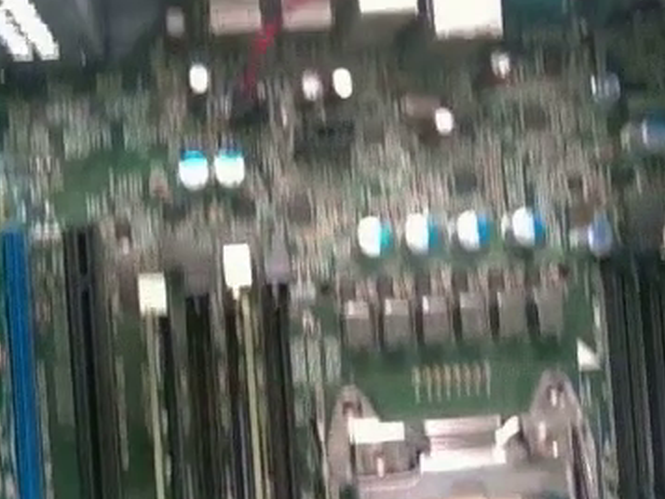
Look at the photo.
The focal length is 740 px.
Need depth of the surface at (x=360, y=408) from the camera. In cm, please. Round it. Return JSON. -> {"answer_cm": 20}
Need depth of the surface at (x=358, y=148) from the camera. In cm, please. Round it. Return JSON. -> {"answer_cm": 20}
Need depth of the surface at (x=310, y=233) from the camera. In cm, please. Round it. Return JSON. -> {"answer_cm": 20}
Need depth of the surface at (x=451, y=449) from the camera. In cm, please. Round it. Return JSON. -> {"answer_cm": 20}
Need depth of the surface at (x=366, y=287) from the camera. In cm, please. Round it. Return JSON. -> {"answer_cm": 20}
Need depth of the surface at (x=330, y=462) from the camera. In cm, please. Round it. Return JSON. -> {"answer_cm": 20}
